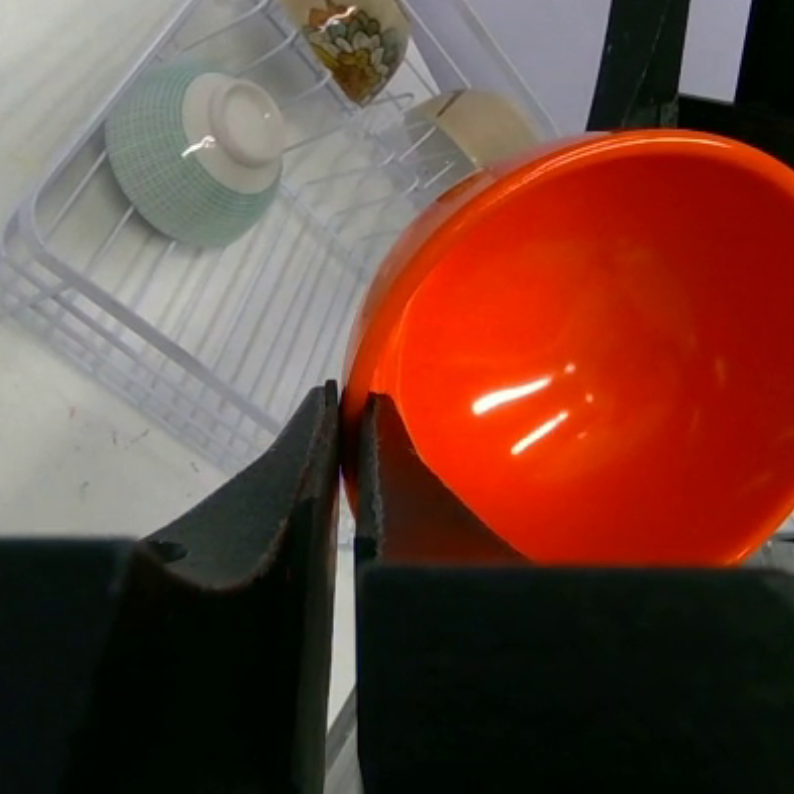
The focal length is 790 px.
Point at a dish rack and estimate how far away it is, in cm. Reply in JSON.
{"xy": [213, 338], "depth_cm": 48.3}
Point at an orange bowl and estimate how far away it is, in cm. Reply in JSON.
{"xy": [607, 338], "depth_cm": 19.1}
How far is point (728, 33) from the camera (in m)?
0.668
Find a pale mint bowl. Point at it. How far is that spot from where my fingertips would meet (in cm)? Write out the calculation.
Where the fingertips would meet: at (355, 408), depth ~ 14.9 cm
Pale mint bowl: at (194, 138), depth ~ 42.0 cm
Ahead = object depth - fingertip depth = 42.0 - 14.9 = 27.1 cm
Right of the fingertips ~ -9.6 cm
Down from the fingertips ~ -11.1 cm
Total distance = sqrt(ahead**2 + right**2 + down**2) = sqrt(27.1**2 + (-9.6)**2 + (-11.1)**2) = 30.8 cm
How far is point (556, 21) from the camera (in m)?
0.728
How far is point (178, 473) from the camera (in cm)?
44.2
